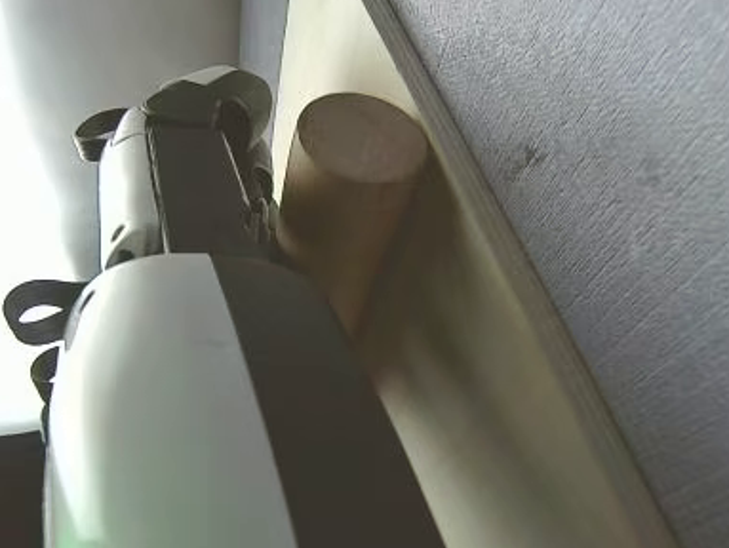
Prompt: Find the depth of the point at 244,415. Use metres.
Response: approx. 0.060 metres

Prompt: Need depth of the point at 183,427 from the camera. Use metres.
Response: approx. 0.058 metres

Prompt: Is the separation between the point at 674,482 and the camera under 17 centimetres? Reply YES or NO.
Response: YES

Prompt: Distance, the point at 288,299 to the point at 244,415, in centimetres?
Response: approx. 2.0 centimetres

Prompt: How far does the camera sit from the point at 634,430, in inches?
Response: approx. 3.5 inches

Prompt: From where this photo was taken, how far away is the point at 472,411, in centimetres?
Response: approx. 12.0 centimetres

